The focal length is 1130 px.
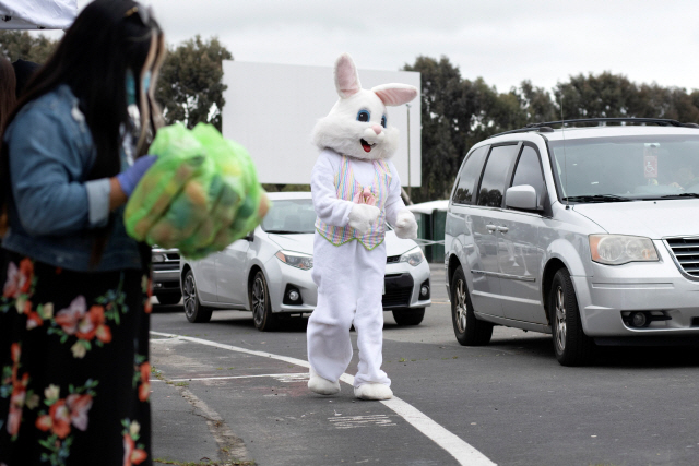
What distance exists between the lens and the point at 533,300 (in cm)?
903

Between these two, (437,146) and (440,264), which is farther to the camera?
(437,146)

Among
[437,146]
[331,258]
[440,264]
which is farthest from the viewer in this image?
[437,146]

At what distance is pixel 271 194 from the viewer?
45.2ft

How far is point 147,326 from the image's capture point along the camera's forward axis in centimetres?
323

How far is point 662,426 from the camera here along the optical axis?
19.4 feet

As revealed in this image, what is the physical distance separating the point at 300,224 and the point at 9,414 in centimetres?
1058

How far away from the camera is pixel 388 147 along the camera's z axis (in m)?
7.84

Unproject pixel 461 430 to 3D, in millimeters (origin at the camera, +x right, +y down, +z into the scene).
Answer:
(598, 1056, 6027)

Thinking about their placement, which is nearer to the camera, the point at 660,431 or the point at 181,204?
the point at 181,204

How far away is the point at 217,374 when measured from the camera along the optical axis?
888 cm

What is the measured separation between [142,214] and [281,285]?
982cm

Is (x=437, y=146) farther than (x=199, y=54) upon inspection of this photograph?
Yes

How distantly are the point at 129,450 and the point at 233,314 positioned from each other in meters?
14.2

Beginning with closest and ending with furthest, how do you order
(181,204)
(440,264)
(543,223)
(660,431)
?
(181,204) → (660,431) → (543,223) → (440,264)

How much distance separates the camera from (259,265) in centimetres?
1316

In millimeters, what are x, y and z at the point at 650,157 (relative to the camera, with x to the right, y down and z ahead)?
(2440, -611, 9148)

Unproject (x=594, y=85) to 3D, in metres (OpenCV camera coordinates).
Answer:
(15.03, -9.04, 69.19)

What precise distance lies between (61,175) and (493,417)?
403 centimetres

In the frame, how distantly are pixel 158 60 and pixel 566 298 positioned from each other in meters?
5.63

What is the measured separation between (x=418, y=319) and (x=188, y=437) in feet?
24.7

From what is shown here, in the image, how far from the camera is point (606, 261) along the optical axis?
26.1 feet

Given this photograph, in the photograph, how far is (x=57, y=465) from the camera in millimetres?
3004
